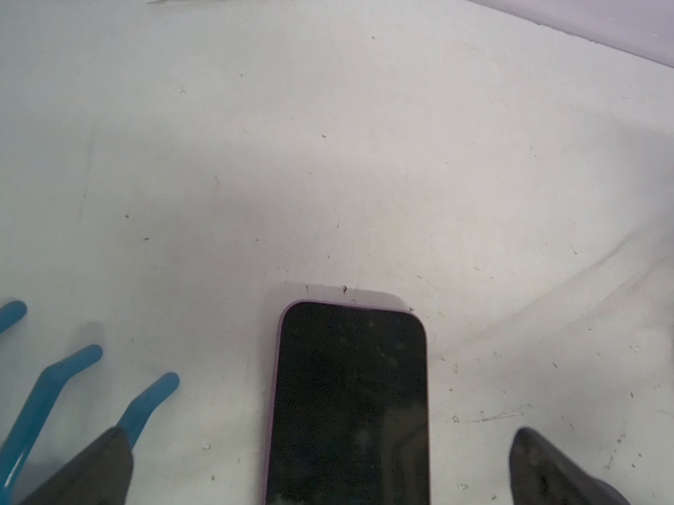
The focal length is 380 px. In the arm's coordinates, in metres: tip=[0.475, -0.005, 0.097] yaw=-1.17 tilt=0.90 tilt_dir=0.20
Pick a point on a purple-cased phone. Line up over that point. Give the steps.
Purple-cased phone: at (349, 428)
Spot straight below the gripper: (287, 433)
Error right in the image ≈ 0.027 m
Error up in the image ≈ 0.002 m
Image right, in the arm's axes = (cos(yaw), sin(yaw)) = (cos(-1.17), sin(-1.17)) = (0.390, -0.921)
Image up, in the arm's axes = (-sin(yaw), cos(yaw)) = (0.921, 0.390)
Move = error right × image right + error up × image up = 0.027 × (0.390, -0.921) + 0.002 × (0.921, 0.390) = (0.012, -0.024) m
Goal = tip + move = (0.475, -0.005) + (0.012, -0.024) = (0.487, -0.029) m
Distance to move = √(0.012² + (-0.024)²) = 0.027 m
Lined up already (within 0.02 m)? 0.027 ≥ 0.02, so no
